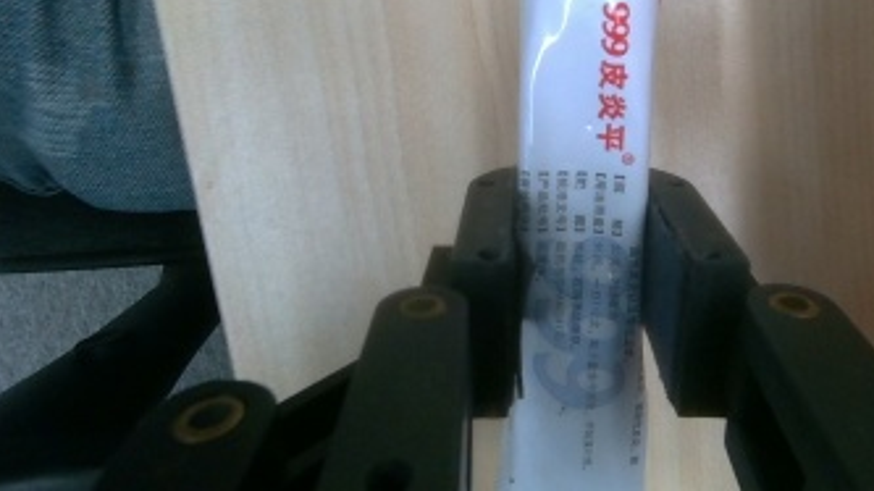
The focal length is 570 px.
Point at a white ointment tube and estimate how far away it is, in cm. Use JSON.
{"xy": [589, 1], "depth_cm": 7.8}
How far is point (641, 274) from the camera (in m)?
0.09
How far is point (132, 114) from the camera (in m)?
0.20
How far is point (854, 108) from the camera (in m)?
0.13
